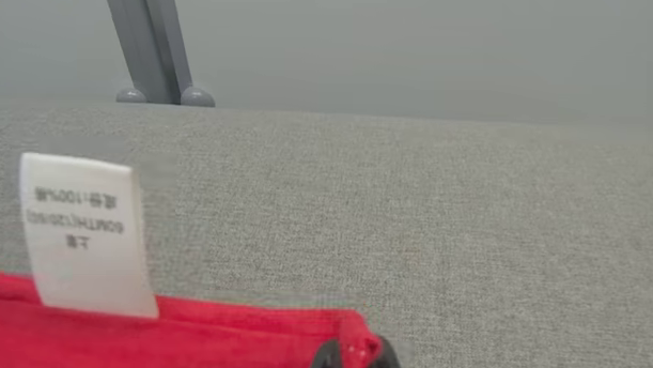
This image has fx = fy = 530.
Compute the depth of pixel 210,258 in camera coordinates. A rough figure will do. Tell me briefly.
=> The camera is 218 millimeters from pixel 210,258.
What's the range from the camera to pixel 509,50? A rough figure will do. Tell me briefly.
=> Its depth is about 568 millimeters.
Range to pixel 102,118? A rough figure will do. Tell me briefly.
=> It's roughly 344 millimeters from the lens.
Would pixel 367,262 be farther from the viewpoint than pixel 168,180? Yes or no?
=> no
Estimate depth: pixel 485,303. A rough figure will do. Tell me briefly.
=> It's about 197 millimeters away.
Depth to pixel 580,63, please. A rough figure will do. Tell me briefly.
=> Around 561 millimeters.
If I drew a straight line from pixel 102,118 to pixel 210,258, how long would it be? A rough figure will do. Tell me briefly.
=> I get 169 millimeters.
